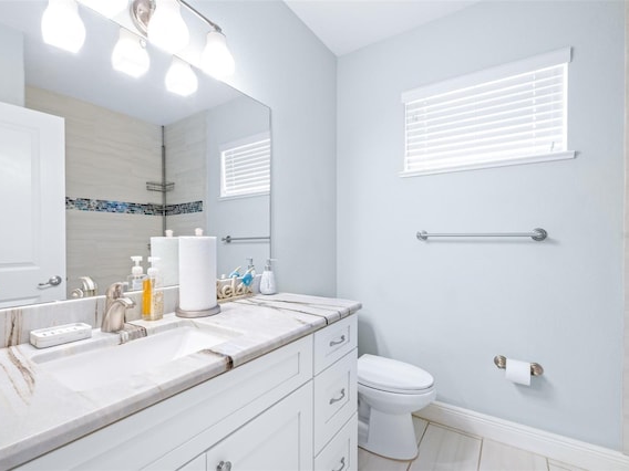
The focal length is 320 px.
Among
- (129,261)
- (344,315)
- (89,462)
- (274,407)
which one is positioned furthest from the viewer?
(344,315)

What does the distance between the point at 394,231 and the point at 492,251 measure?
0.57m

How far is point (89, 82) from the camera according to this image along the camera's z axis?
3.37 feet

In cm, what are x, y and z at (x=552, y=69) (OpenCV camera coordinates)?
(124, -87, 169)

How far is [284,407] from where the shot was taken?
977 millimetres

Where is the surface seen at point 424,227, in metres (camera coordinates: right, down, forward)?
(0.69, -0.05, 2.02)

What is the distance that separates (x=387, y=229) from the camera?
7.07ft

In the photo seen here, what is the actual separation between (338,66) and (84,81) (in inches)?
71.1

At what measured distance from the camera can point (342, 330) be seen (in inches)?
53.3

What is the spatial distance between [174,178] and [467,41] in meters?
1.85

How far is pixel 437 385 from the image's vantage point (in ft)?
6.52

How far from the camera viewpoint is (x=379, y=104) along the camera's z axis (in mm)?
2184

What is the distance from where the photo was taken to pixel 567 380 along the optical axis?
1.64 metres

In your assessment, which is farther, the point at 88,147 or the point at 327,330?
the point at 327,330

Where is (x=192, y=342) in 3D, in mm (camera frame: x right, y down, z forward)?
(-421, 367, 1072)

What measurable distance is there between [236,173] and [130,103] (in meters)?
0.54

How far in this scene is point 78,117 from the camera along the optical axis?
99cm

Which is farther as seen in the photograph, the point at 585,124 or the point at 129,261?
the point at 585,124

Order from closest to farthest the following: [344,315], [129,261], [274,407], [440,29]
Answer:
1. [274,407]
2. [129,261]
3. [344,315]
4. [440,29]

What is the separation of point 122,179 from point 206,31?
79 centimetres

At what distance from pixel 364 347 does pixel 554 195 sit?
4.81 feet

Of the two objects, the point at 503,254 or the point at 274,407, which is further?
the point at 503,254

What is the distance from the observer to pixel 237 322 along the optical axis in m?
1.13
